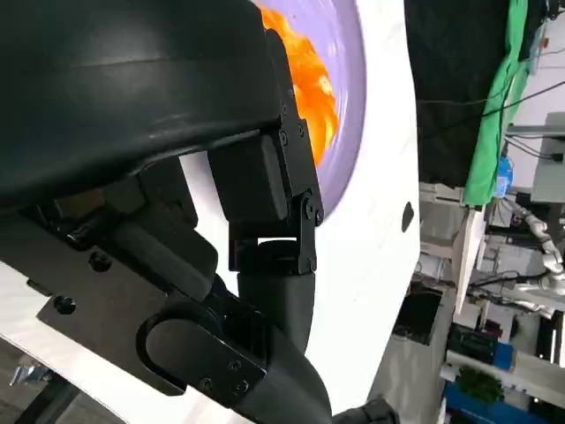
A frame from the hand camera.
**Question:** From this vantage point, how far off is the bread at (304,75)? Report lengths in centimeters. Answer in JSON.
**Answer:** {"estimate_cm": 20.8}

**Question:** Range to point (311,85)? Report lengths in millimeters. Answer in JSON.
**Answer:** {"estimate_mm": 212}

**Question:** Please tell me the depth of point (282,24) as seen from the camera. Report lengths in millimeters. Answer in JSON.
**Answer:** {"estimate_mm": 193}

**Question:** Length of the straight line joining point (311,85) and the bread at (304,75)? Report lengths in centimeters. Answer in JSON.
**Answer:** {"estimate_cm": 0.7}

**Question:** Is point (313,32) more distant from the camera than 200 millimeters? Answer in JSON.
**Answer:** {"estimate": true}

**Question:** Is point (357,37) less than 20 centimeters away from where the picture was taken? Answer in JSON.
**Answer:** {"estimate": false}

